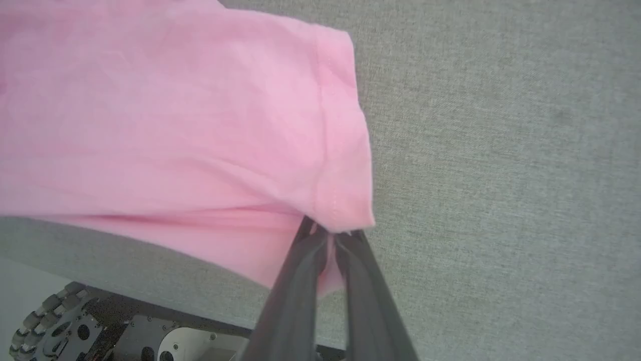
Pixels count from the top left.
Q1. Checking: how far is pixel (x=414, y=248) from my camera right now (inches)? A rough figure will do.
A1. 5 inches

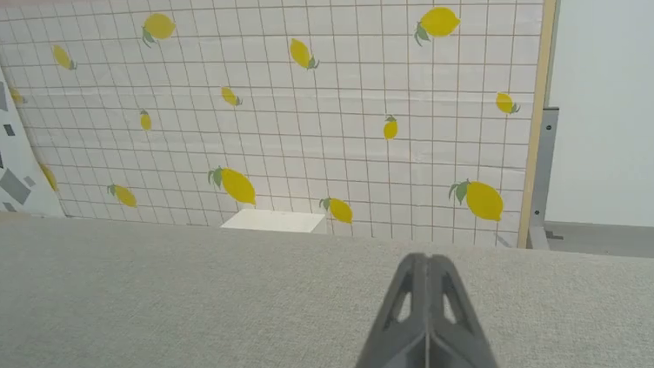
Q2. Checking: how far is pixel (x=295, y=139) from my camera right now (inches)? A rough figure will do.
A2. 39 inches

